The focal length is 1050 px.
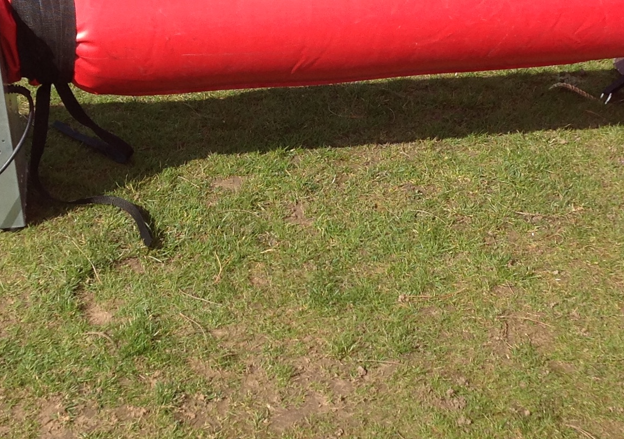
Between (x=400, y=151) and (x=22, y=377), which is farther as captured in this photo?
(x=400, y=151)

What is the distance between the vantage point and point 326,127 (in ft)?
15.3

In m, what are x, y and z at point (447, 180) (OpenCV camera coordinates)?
(0.56, -0.16, 4.32)

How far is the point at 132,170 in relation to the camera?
4.35 m

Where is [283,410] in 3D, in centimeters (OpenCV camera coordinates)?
(-9, 59, 324)

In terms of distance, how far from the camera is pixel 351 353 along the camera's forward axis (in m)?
3.44

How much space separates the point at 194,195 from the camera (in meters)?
4.21

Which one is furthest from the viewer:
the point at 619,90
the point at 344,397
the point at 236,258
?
the point at 619,90

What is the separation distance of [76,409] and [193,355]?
0.41 metres

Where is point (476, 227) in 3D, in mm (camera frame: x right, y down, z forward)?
(636, 30, 4039)

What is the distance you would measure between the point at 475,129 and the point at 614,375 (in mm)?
1634

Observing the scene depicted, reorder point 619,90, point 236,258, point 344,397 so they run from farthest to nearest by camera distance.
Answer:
point 619,90, point 236,258, point 344,397

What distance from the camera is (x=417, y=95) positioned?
4.96 m

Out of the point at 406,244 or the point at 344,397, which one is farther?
the point at 406,244

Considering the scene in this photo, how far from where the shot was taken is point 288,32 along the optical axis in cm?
382

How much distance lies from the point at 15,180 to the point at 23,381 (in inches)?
33.3

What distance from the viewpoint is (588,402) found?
3.23 m

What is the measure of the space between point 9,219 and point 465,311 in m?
1.70

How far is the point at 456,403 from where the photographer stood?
3.25 meters

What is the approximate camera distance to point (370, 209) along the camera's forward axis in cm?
414

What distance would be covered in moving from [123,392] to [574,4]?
2.18 m

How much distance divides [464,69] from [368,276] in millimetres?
958

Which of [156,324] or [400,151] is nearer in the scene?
[156,324]
